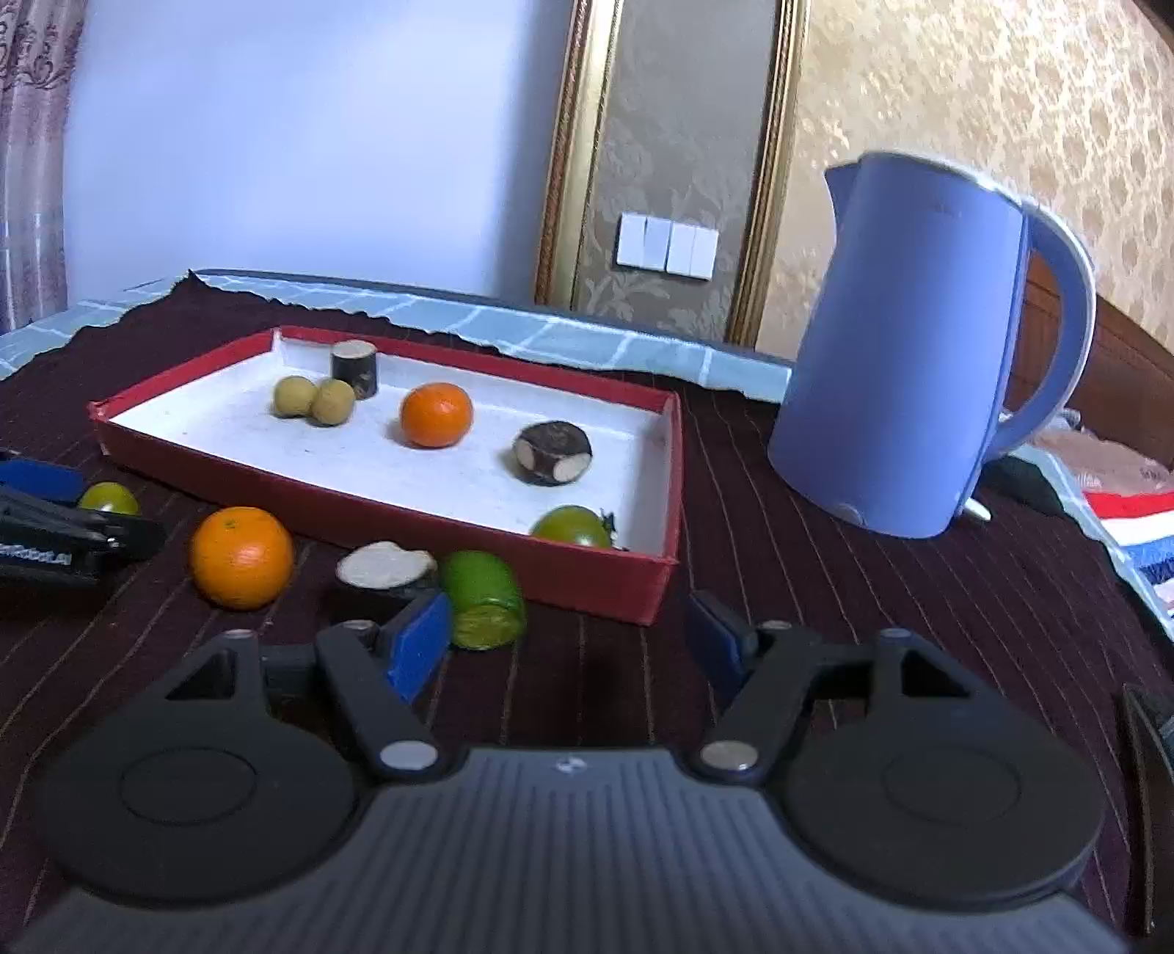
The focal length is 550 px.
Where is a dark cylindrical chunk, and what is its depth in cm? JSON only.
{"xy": [552, 452], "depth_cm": 28.0}
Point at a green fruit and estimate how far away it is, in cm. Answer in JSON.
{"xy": [569, 525], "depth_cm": 21.1}
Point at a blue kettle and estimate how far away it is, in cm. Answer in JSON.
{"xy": [886, 428], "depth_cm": 28.2}
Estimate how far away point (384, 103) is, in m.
0.832
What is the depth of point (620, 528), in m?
0.266
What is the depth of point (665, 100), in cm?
77.3
